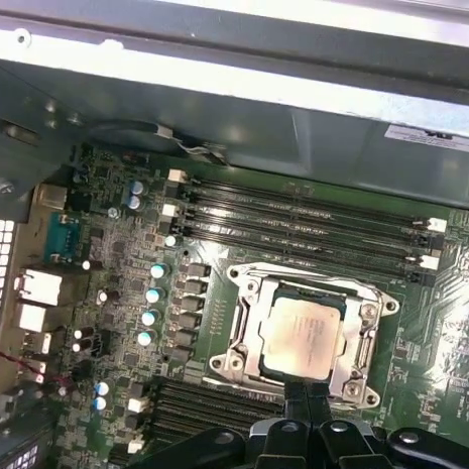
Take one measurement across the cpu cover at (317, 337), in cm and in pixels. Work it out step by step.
Real span ≈ 8.2 cm
Opposite edges: (232, 322), (372, 348)
Apparent span = √((372 - 232)² + (348 - 322)²) = 142 px
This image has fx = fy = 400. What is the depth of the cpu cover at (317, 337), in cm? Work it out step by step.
Depth = focal length · real span / apparent span = 400 · 8.2 / 142 = 23.1 cm
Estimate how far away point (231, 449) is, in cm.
10.5
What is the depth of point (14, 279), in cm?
22.1
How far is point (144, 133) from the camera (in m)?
0.207
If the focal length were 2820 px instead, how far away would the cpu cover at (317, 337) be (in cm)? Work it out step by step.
Depth = focal length · real span / apparent span = 2820 · 8.2 / 142 = 162.8 cm
